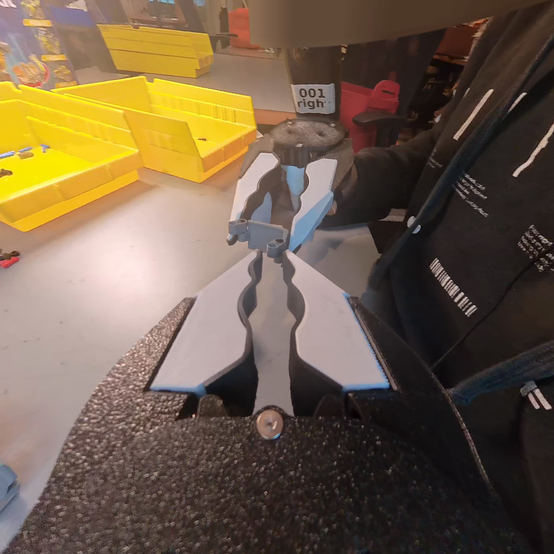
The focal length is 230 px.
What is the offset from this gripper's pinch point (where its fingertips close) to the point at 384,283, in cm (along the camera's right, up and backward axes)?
(13.5, -2.3, -13.9)

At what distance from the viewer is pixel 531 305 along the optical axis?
129 millimetres

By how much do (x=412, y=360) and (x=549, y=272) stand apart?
0.12 metres

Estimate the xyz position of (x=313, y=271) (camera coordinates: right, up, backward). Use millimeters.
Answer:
(18, 3, -113)

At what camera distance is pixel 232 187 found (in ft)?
1.40

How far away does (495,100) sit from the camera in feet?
0.59

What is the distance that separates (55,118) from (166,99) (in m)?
0.23

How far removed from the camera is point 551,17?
15.6cm

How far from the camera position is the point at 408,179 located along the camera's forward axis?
32.6 cm

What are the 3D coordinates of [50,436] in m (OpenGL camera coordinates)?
(-0.162, -0.115, -0.167)

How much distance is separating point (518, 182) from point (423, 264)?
87 millimetres

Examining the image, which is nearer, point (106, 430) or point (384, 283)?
point (106, 430)

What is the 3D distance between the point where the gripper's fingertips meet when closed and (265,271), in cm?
14.0

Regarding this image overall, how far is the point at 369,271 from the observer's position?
30.5 centimetres

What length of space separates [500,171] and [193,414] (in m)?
0.23

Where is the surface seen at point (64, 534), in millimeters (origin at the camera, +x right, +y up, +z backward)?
(-35, -42, -38)

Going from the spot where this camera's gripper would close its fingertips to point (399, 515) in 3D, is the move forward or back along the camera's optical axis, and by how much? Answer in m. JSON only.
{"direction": "back", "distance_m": 0.113}

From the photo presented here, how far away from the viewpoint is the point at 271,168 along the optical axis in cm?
20.8

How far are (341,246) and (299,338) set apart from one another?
27.8 cm

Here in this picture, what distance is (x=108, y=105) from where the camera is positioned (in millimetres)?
369

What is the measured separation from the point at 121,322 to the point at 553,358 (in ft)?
1.01

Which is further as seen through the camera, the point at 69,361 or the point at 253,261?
the point at 69,361

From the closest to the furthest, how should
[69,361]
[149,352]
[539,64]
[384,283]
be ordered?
[149,352], [539,64], [69,361], [384,283]

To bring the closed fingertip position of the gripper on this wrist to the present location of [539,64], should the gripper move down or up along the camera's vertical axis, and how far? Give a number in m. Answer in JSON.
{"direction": "up", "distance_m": 0.115}

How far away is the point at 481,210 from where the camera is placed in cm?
17.1

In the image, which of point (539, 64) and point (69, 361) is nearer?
point (539, 64)

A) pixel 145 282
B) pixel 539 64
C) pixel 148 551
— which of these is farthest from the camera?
pixel 145 282
